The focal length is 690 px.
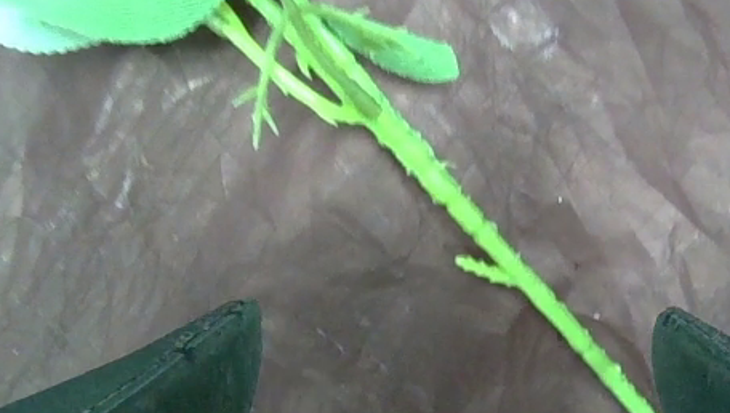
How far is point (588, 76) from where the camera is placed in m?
0.16

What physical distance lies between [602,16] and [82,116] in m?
0.12

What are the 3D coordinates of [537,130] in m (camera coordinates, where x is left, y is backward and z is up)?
(-0.042, -0.165, 0.018)

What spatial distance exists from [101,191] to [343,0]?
0.07 meters

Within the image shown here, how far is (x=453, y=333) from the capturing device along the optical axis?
169 mm

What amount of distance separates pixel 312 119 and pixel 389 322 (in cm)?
5.2

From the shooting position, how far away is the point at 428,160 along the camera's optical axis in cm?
15.4

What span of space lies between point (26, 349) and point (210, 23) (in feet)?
0.30

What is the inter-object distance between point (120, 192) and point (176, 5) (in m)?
0.05

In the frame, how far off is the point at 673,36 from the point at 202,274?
5.00 inches

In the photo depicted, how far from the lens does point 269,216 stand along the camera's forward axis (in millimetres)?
169

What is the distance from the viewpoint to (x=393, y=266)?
0.17 meters

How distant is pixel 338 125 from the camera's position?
16.7cm

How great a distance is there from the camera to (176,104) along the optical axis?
0.550 ft

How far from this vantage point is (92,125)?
0.17m

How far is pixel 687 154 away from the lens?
0.533 ft

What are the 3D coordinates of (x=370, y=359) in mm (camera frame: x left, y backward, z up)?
(-2, -171, -38)

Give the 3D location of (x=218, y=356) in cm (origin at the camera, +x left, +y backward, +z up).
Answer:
(2.6, -13.0, -2.7)
